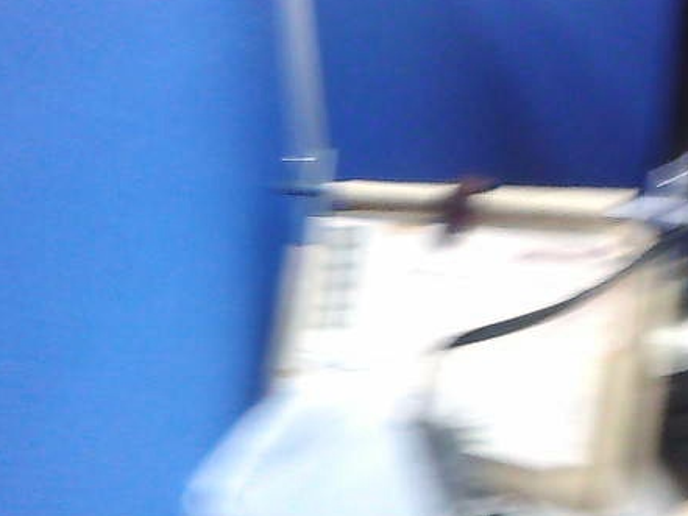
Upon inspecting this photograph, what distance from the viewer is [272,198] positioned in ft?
1.443

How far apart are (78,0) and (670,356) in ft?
1.258

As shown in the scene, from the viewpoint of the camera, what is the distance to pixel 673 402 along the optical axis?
369 mm

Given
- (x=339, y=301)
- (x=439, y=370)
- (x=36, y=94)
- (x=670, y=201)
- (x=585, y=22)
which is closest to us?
(x=36, y=94)

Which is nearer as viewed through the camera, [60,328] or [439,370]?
[60,328]

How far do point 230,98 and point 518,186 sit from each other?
27.1 cm

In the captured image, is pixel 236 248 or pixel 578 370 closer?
pixel 578 370

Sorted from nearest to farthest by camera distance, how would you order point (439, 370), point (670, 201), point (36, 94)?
point (36, 94) < point (670, 201) < point (439, 370)

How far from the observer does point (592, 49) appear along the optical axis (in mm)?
507

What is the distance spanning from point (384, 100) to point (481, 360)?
261mm

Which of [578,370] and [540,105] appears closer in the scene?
[578,370]

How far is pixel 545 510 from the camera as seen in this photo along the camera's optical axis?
1.157ft

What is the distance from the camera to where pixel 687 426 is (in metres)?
0.354

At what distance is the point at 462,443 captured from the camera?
1.140ft

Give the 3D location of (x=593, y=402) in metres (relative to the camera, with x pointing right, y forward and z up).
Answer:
(0.122, 0.340, -0.071)

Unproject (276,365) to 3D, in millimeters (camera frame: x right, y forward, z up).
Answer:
(-40, 426, -65)

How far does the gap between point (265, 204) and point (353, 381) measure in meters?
0.123

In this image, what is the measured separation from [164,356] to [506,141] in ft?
1.133

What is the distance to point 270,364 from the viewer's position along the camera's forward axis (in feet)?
1.407

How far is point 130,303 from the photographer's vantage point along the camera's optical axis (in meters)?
0.267

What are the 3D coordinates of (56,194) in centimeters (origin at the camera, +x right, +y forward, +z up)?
(-8.7, 22.3, 1.9)

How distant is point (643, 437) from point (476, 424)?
82mm

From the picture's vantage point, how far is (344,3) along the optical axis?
526 millimetres
